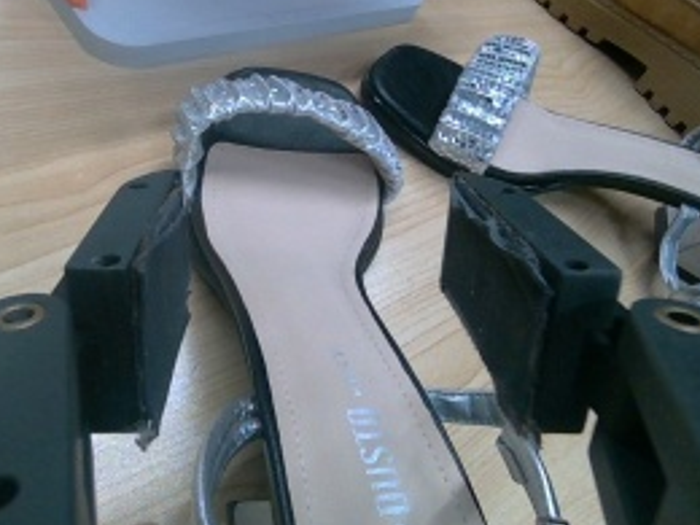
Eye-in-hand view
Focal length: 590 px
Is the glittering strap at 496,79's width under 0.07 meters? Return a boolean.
true
